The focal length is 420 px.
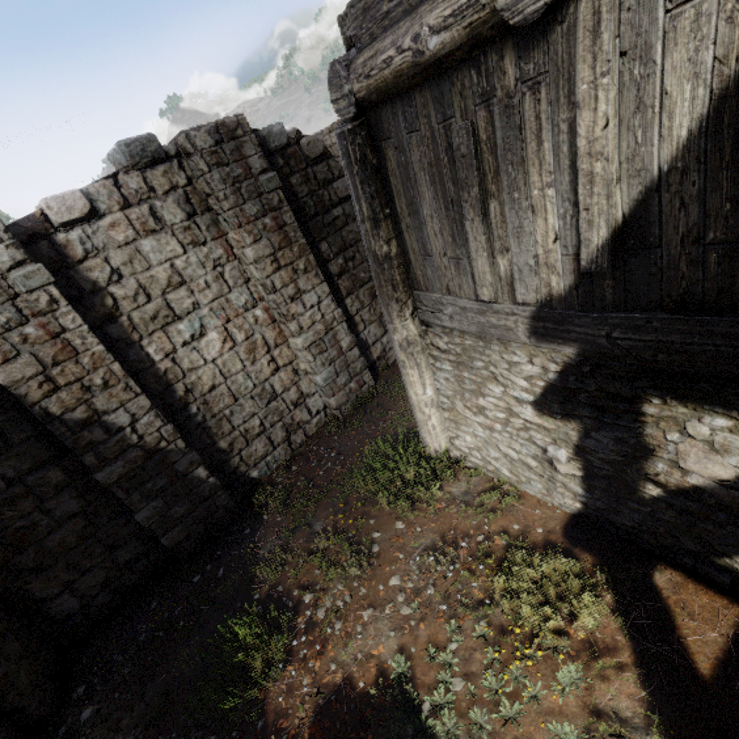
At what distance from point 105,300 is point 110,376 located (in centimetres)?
126

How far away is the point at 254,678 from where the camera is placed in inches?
201

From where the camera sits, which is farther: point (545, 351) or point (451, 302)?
point (451, 302)

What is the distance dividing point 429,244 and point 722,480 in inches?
136

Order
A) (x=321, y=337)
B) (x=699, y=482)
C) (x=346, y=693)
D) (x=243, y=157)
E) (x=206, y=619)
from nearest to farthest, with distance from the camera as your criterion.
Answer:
1. (x=699, y=482)
2. (x=346, y=693)
3. (x=206, y=619)
4. (x=243, y=157)
5. (x=321, y=337)

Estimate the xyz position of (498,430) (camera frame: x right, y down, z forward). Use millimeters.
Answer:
(1708, 813, 5473)

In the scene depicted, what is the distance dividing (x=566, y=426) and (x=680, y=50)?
3113 mm

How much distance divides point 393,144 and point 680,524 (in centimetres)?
466

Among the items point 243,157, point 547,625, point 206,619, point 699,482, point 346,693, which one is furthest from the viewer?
point 243,157

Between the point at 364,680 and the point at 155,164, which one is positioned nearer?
the point at 364,680

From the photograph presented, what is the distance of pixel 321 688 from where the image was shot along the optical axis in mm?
4635

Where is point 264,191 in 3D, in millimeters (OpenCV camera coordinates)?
(-1997, -3357, 8163)

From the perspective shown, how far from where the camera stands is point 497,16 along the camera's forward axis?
9.46 ft

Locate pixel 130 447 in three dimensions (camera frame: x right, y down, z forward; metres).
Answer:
(-3.92, 1.29, 6.91)

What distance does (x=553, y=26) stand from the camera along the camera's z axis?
2720mm

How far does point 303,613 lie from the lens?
5608mm

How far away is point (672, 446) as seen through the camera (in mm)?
3400

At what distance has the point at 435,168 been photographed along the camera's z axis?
4.14 metres

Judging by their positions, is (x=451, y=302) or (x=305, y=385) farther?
(x=305, y=385)

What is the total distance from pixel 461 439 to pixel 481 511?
1.13 m

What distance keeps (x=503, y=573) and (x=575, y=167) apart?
13.8 ft

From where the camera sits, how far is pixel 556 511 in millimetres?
5256

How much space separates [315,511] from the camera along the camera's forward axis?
7283 millimetres
